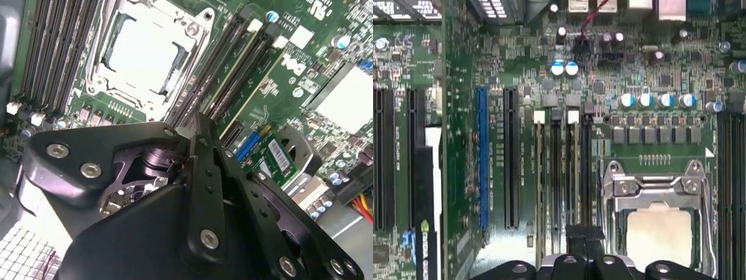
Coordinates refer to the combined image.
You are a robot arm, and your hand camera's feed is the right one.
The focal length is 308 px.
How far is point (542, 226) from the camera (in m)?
0.20
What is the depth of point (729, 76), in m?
0.21
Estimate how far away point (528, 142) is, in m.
0.20
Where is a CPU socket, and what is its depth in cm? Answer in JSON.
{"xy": [658, 229], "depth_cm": 20.0}
